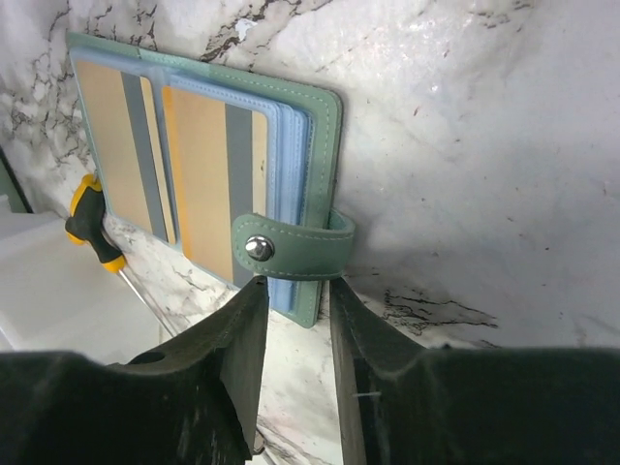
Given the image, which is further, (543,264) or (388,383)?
(543,264)

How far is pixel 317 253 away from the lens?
0.127m

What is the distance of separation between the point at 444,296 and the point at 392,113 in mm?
63

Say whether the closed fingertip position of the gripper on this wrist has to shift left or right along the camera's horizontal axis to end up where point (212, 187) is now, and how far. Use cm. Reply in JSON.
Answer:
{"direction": "left", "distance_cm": 3.6}

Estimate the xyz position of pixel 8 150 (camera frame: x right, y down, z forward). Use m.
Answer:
(-0.268, -0.075, 0.330)

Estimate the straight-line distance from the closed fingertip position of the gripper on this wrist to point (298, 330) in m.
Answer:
0.047

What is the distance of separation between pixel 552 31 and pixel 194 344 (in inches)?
4.14

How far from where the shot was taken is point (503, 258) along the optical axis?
0.366ft

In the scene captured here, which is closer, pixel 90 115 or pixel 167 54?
pixel 167 54

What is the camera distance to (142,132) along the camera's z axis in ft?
0.568

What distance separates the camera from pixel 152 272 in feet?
0.850

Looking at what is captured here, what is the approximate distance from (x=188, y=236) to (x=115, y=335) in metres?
0.128

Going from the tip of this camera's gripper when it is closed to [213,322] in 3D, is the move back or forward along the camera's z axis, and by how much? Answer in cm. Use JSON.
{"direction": "back", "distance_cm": 5.2}

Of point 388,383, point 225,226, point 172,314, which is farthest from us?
point 172,314

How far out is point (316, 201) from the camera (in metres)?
0.137

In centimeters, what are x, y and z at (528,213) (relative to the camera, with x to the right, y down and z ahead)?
(5.8, -0.6, 10.2)

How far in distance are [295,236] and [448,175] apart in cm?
5.0

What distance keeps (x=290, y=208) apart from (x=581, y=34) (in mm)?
95

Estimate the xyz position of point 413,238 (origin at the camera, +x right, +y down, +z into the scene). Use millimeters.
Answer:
(33, 1, 127)

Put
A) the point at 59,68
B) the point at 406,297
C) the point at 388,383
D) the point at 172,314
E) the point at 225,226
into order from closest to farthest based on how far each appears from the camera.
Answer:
the point at 388,383, the point at 406,297, the point at 225,226, the point at 59,68, the point at 172,314

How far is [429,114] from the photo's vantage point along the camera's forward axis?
107 millimetres

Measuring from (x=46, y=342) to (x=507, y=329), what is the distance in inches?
10.26

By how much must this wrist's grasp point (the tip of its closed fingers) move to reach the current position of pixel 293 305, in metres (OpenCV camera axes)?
(-0.003, 0.012, 0.022)

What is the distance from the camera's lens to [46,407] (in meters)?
0.031

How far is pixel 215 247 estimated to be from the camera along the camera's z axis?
0.177 m

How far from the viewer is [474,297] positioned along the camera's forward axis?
0.403 ft

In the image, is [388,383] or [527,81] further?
[527,81]
